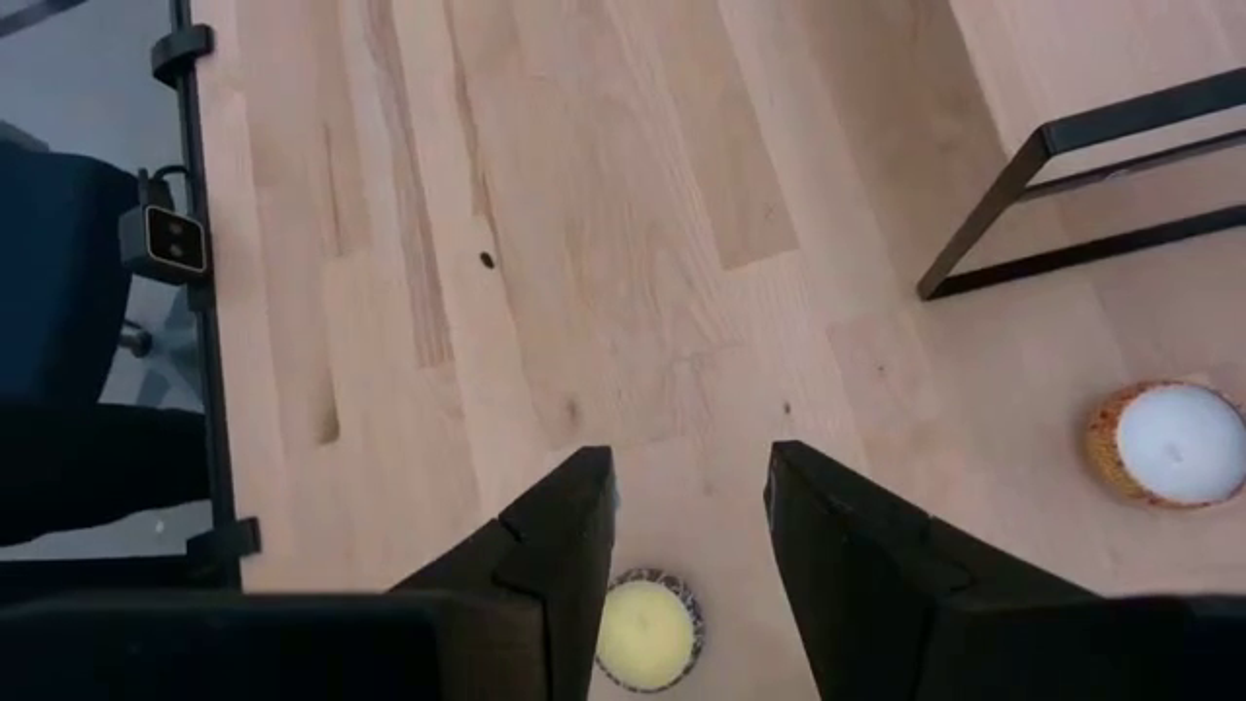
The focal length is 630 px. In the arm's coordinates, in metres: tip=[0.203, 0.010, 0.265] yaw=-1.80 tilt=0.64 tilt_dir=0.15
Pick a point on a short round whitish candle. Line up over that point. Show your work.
Short round whitish candle: at (1165, 435)
Where the gripper would land: (771, 490)
Gap right in the image ≈ 0.184 m
Gap up in the image ≈ 0.024 m
Image right, in the arm's axes = (cos(yaw), sin(yaw)) = (cos(-1.80), sin(-1.80)) = (-0.227, -0.974)
Image up, in the arm's axes = (-sin(yaw), cos(yaw)) = (0.974, -0.227)
Move = gap right · image right + gap up · image up = 0.184 · (-0.227, -0.974) + 0.024 · (0.974, -0.227) = (-0.018, -0.185) m
Goal = tip + move = (0.203, 0.010) + (-0.018, -0.185) = (0.185, -0.175) m
Distance to move = √((-0.018)² + (-0.185)²) = 0.186 m
Lined up already (within 0.02 m)? 0.186 ≥ 0.02, so no
